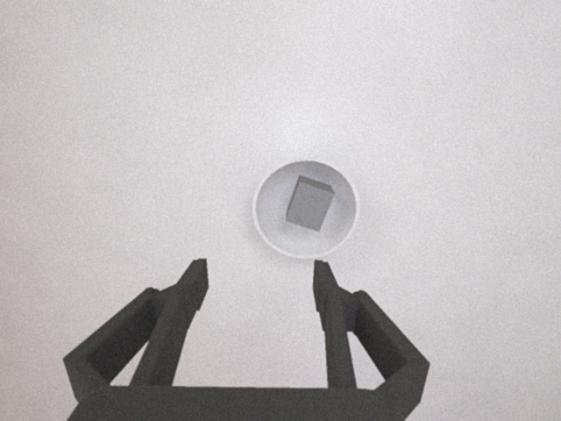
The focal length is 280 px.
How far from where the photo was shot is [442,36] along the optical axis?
22.3 centimetres

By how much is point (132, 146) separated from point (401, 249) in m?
0.28

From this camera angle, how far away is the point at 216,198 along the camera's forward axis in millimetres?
276

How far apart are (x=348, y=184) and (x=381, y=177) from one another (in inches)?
1.68

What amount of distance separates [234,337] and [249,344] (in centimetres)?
2.0

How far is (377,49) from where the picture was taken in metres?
0.23

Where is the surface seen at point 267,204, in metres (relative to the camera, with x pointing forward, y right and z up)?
(0.264, -0.012, 0.005)

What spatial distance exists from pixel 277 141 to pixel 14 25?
0.24m

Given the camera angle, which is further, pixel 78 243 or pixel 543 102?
pixel 78 243

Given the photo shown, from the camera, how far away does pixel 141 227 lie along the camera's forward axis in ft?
0.95

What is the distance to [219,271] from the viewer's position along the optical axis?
30.4 centimetres

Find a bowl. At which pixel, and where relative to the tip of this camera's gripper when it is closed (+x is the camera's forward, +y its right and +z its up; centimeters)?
(279,199), offset (7.9, 1.2, 5.3)

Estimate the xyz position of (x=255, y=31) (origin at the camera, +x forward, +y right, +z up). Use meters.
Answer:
(0.228, -0.020, 0.143)

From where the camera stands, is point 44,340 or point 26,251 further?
point 44,340

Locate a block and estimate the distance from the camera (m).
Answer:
[309, 203], 0.238 m

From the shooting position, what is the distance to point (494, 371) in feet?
1.08

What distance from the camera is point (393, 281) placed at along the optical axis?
297mm

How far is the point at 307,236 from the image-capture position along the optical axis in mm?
274

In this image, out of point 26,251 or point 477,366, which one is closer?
point 26,251
